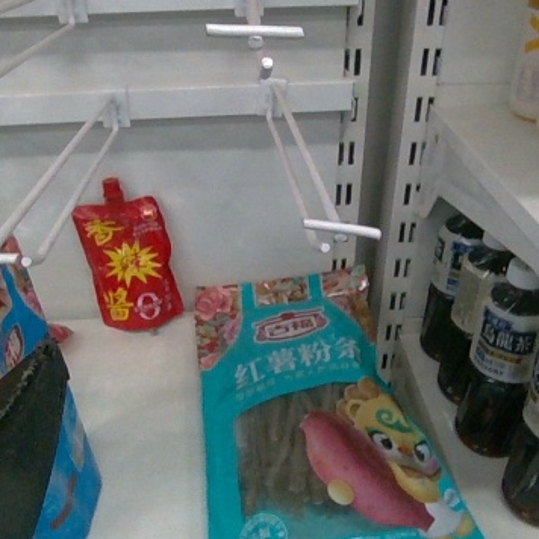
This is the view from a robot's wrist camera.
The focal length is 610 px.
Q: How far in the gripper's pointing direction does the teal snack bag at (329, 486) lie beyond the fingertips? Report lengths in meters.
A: ~0.224 m
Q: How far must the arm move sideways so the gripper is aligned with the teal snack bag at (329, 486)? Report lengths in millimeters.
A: right 50 mm
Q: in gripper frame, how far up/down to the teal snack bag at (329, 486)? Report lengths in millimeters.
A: down 329 mm
